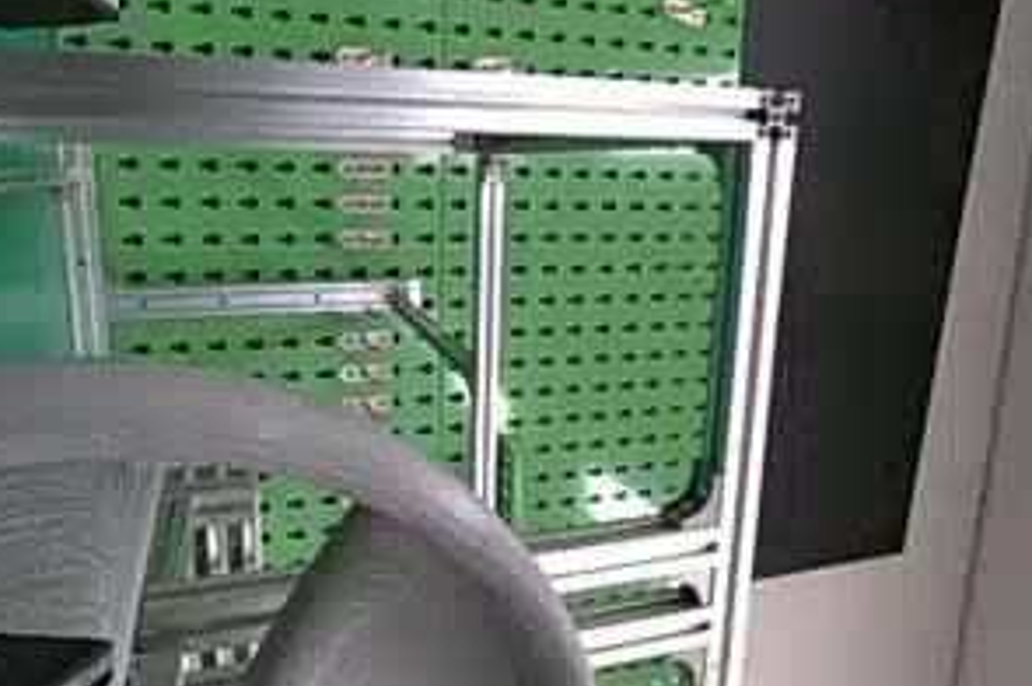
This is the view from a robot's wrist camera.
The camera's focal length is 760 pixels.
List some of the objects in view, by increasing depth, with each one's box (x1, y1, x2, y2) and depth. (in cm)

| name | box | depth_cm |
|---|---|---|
| aluminum profile frame | [56, 144, 108, 357] | 94.9 |
| green pegboard | [98, 150, 444, 287] | 101.5 |
| aluminum profile frame | [105, 280, 423, 322] | 108.0 |
| green pegboard | [441, 150, 721, 536] | 123.7 |

